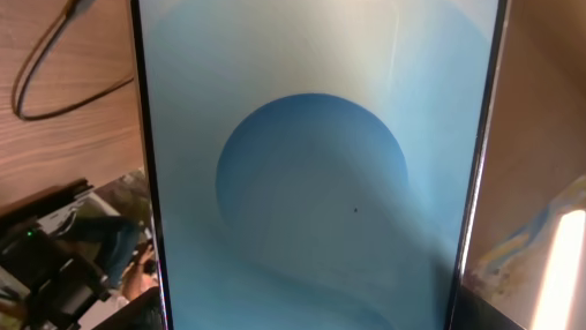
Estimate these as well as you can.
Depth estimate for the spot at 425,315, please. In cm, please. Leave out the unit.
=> 9.0
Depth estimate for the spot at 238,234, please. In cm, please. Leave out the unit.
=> 8.6
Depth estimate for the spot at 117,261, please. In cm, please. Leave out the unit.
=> 176.8
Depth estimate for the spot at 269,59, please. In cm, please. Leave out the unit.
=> 7.5
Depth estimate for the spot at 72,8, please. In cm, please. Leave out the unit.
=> 31.1
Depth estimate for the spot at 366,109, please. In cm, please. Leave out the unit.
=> 7.7
